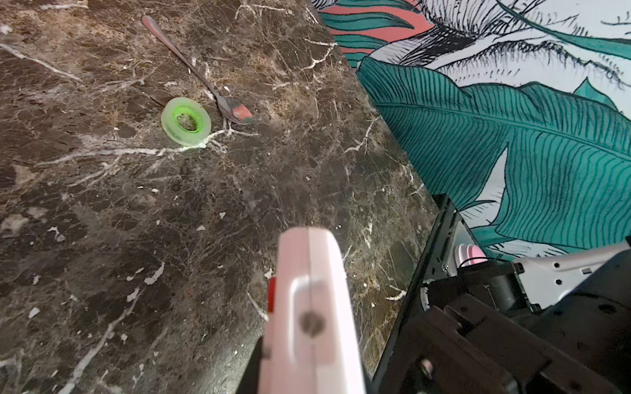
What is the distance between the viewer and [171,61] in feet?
1.147

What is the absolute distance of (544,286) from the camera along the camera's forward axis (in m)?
0.404

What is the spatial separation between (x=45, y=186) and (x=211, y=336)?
17.6 centimetres

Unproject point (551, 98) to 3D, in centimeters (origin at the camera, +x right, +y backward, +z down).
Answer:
(43.7, -58.7, -17.4)

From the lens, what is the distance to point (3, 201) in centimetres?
21.3

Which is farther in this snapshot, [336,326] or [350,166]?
[350,166]

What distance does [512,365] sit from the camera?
123mm

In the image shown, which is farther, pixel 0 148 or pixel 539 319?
pixel 0 148

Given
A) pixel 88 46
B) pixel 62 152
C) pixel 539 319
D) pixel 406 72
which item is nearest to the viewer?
pixel 539 319

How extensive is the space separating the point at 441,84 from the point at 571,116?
0.233 m

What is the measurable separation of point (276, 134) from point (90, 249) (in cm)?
25.5

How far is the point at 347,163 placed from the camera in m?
0.525

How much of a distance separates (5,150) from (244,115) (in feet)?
0.741

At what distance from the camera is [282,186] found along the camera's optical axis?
1.328 feet

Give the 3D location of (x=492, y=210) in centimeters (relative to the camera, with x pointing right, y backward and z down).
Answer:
(40.0, -73.1, 2.5)

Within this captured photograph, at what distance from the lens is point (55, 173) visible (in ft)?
0.783

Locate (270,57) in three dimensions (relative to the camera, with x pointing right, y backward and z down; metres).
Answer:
(-0.073, -0.482, -0.211)

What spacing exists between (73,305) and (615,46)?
0.787 meters

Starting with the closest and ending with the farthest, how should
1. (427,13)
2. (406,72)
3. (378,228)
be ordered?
1. (378,228)
2. (427,13)
3. (406,72)

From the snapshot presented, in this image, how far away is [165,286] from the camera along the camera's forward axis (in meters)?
0.270

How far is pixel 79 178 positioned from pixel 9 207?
4.7cm

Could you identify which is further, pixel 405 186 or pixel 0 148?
pixel 405 186

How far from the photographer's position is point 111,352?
23.1cm
